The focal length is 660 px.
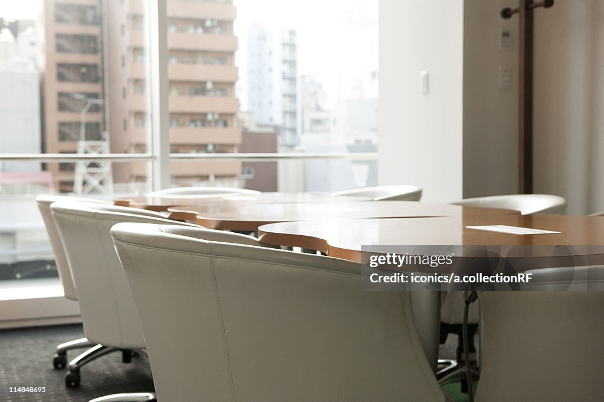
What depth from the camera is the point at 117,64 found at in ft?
14.1

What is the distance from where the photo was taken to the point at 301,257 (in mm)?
1150

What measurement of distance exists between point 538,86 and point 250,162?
6.46 feet

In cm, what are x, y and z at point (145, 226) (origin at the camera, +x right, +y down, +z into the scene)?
(-33, 5, 138)

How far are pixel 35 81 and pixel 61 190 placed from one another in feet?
2.26

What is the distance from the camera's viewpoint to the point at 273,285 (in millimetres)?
1157

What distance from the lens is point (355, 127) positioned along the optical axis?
201 inches

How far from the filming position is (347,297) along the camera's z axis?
1.16 meters

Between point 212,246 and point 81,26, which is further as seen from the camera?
point 81,26

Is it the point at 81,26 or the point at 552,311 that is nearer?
the point at 552,311

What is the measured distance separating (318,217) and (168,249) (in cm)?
96

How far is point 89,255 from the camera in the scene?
7.17 feet

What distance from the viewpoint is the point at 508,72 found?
403cm

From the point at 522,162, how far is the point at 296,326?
3.01m

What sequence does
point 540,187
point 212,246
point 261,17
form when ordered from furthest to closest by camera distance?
point 261,17
point 540,187
point 212,246

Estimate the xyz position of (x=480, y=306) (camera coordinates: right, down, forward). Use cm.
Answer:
(35, 21, 129)

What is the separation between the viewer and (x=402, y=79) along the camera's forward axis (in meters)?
4.50

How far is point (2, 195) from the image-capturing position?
3.98 m

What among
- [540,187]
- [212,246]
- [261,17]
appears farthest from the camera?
[261,17]

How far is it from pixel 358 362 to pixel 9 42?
12.0ft

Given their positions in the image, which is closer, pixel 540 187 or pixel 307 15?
pixel 540 187

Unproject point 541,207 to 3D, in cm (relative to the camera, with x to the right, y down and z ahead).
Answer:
(97, 3, 267)

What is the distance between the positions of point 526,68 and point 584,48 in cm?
32
